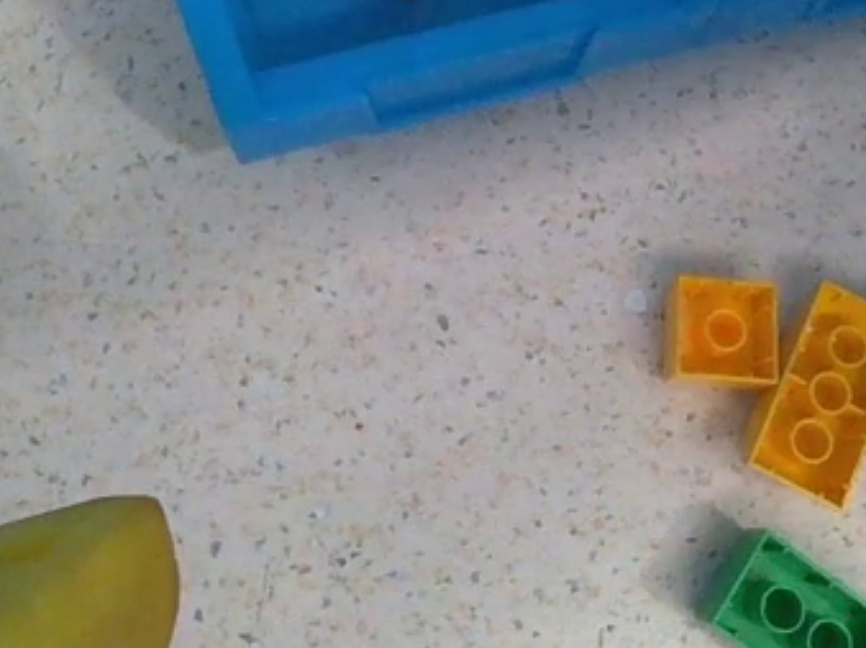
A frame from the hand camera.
The way the green lego at 808,626 must go, vertically in the frame, to land at the yellow brick at 816,421 is up.
The sideways direction that takes the gripper toward the green lego at 808,626 is right.
Horizontal side of the yellow brick at 816,421 where the fingertips appear: left
